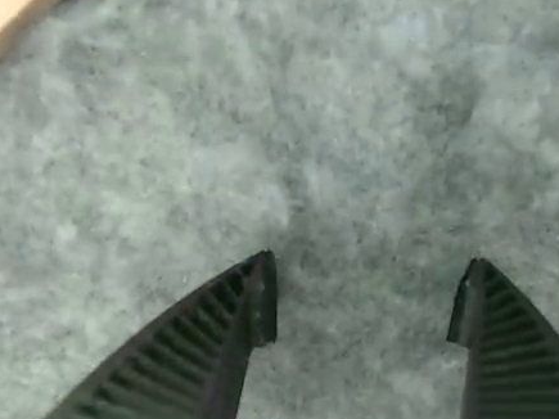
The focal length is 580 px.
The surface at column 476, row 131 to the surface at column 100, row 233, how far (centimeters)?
8.0cm

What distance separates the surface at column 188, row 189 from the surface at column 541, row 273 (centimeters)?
7.7cm

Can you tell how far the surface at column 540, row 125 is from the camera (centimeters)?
11.8cm

